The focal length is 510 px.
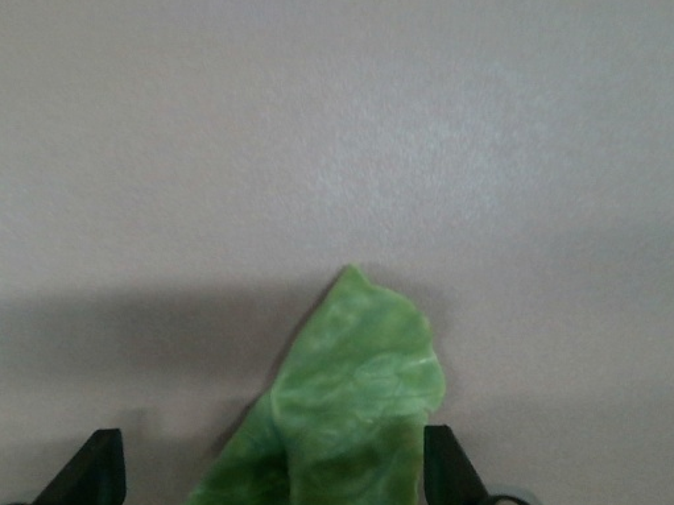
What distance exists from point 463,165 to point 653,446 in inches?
4.41

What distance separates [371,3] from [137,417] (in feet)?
0.518

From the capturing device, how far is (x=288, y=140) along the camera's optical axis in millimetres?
167

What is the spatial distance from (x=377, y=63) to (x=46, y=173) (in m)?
0.116

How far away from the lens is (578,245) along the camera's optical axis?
0.171 metres

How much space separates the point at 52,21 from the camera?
0.164m

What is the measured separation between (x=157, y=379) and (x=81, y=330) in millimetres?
30

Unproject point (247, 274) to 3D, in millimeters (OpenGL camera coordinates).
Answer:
(-30, -7, -167)

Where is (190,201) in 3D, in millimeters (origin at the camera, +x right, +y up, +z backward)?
(-49, 17, -166)

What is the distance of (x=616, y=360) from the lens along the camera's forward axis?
0.565ft

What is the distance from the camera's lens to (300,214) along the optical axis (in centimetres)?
16.8

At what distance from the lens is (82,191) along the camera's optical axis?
0.542 ft

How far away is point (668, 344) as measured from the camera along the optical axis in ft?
0.567

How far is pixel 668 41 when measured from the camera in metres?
0.171

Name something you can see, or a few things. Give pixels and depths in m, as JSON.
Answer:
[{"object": "lettuce", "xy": [325, 446], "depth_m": 0.155}]
